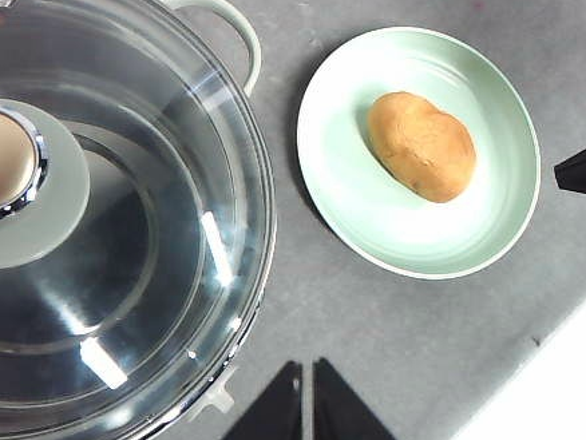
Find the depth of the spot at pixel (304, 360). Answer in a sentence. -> The z-distance from the camera to the spot at pixel (304, 360) is 0.435 m.
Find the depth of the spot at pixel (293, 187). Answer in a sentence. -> The z-distance from the camera to the spot at pixel (293, 187) is 0.466 m.
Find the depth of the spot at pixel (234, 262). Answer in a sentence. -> The z-distance from the camera to the spot at pixel (234, 262) is 0.308 m.
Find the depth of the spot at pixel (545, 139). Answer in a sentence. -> The z-distance from the camera to the spot at pixel (545, 139) is 0.530 m.
